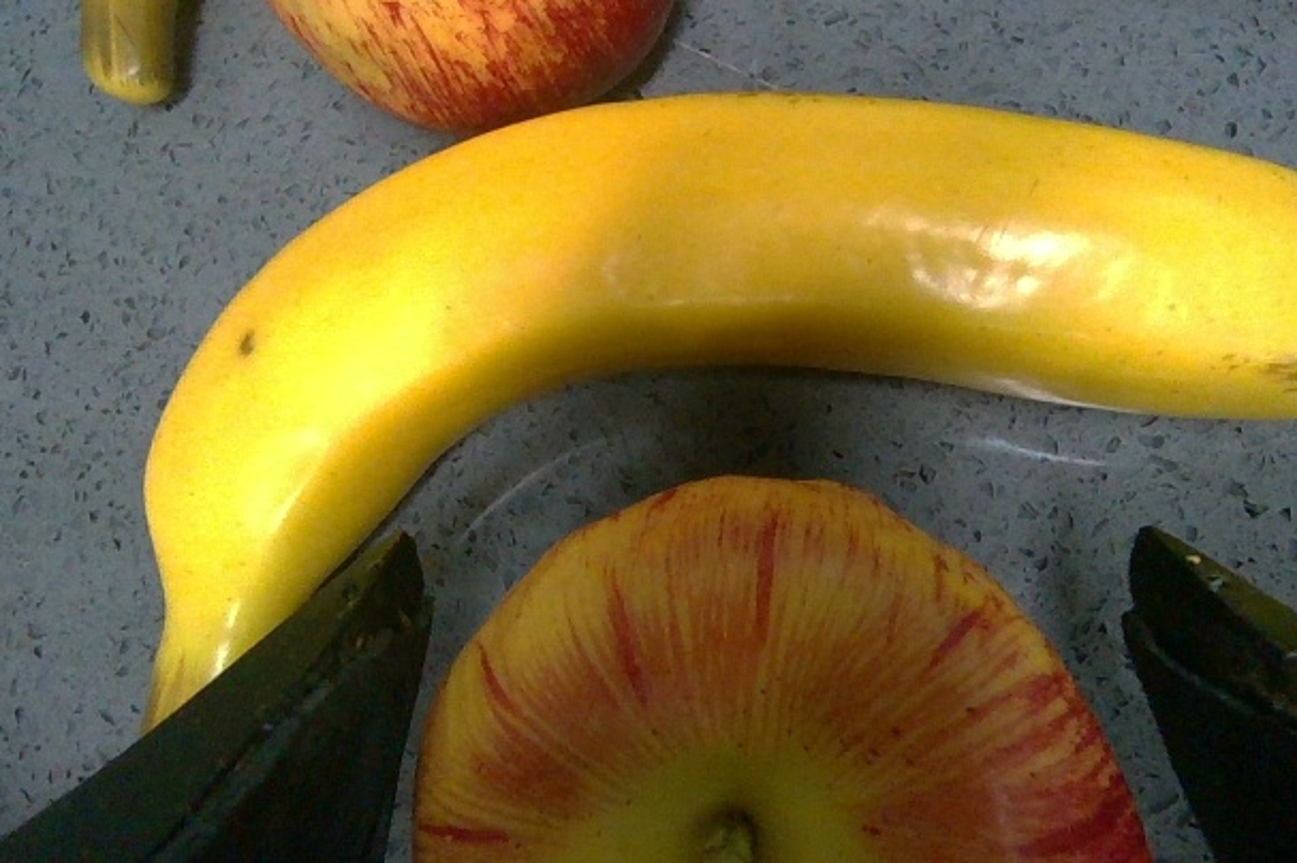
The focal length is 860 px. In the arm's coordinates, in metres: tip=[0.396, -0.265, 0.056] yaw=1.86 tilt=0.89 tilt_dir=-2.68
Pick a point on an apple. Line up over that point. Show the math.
Apple: pixel (770, 695)
Where the gripper would land: (769, 517)
Offset right in the picture ≈ 0.002 m
Offset up in the picture ≈ -0.019 m
Picture right, in the arm's axes = (cos(yaw), sin(yaw)) = (cos(1.86), sin(1.86)) = (-0.285, 0.958)
Picture up, in the arm's axes = (-sin(yaw), cos(yaw)) = (-0.958, -0.285)
Move = offset right * picture right + offset up * picture up = 0.002 * (-0.285, 0.958) + (-0.019) * (-0.958, -0.285) = (0.018, 0.007) m
New position = tip + move = (0.396, -0.265) + (0.018, 0.007) = (0.414, -0.258) m
Distance to move = sqrt(0.018^2 + 0.007^2) = 0.019 m
Already lined up (within 0.02 m)? 0.019 < 0.02, so yes
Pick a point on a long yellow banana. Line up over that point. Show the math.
Long yellow banana: pixel (748, 265)
Where the gripper would land: (769, 517)
Offset right in the picture ≈ -0.002 m
Offset up in the picture ≈ 0.032 m
Picture right, in the arm's axes = (cos(yaw), sin(yaw)) = (cos(1.86), sin(1.86)) = (-0.285, 0.958)
Picture up, in the arm's axes = (-sin(yaw), cos(yaw)) = (-0.958, -0.285)
Move = offset right * picture right + offset up * picture up = -0.002 * (-0.285, 0.958) + 0.032 * (-0.958, -0.285) = (-0.030, -0.011) m
New position = tip + move = (0.396, -0.265) + (-0.030, -0.011) = (0.366, -0.276) m
Distance to move = sqrt((-0.030)^2 + (-0.011)^2) = 0.032 m
Already lined up (within 0.02 m)? 0.032 >= 0.02, so no
